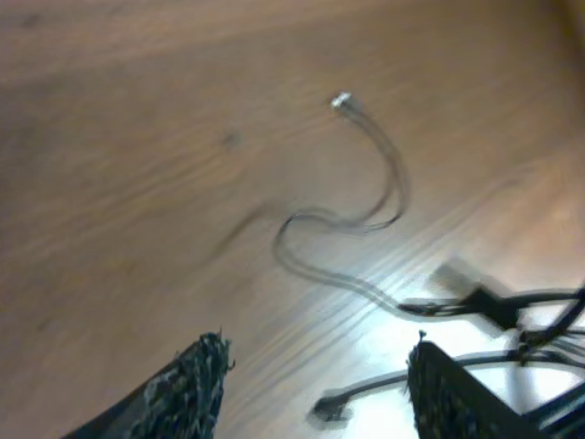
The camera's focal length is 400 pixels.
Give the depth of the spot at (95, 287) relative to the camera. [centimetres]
25.9
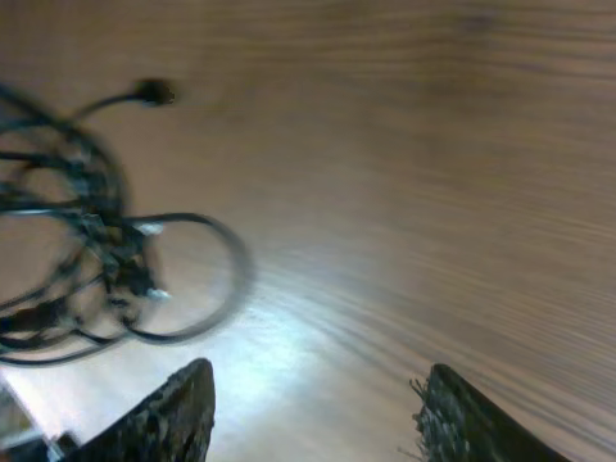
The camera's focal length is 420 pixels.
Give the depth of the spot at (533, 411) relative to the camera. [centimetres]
18.9
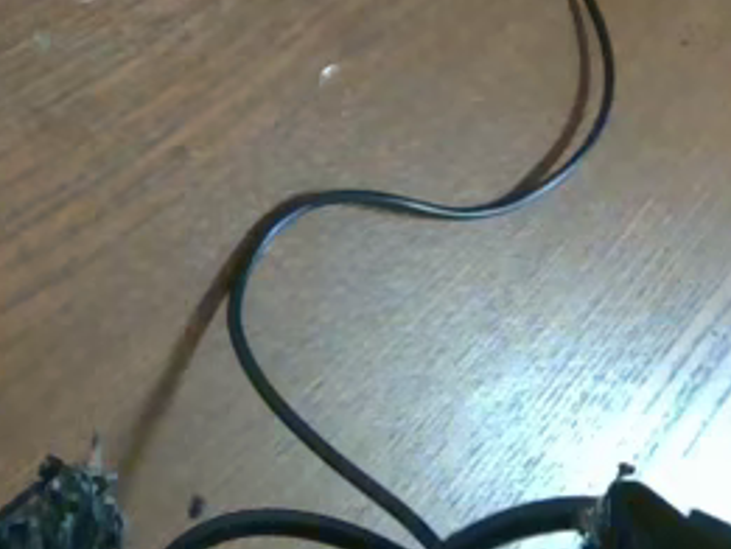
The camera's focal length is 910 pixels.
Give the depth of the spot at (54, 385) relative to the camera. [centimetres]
20.3
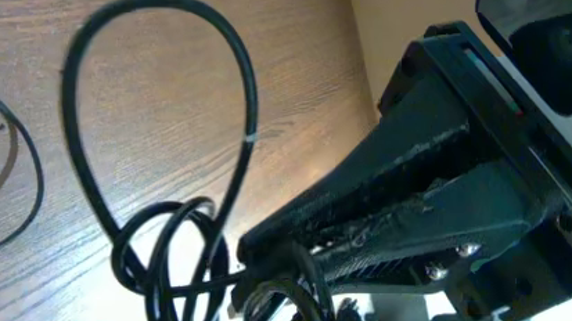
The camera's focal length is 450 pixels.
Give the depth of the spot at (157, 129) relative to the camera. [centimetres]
42.3
